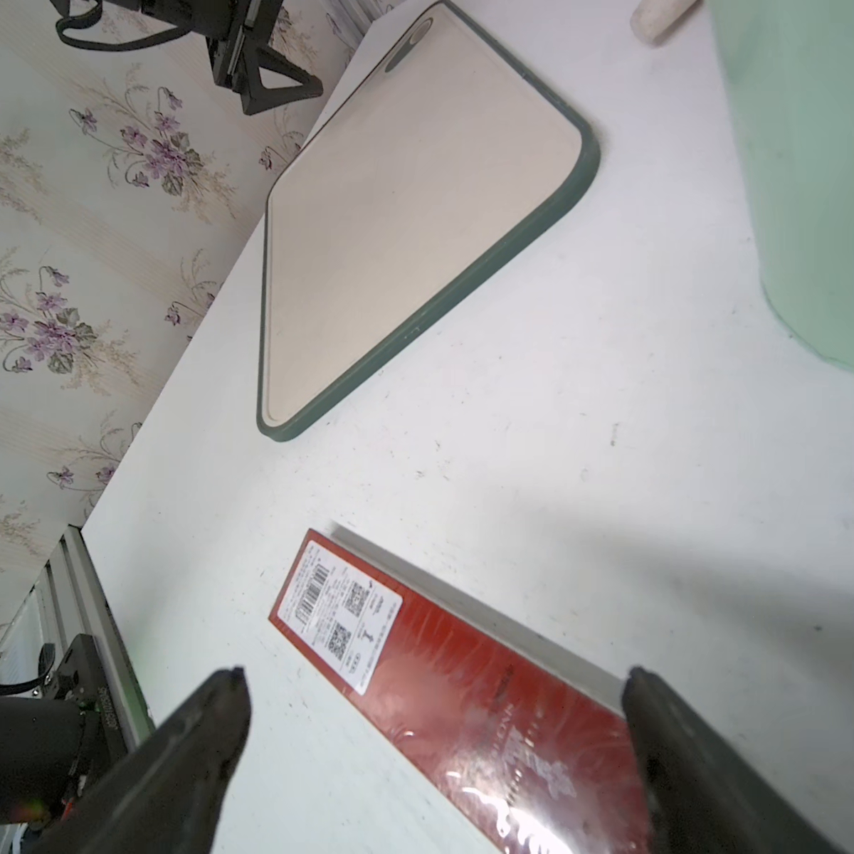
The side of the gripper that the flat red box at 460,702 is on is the right.
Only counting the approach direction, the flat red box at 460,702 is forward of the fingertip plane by 1.7 in.
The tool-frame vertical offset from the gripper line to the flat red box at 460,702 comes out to 2.4 in down.
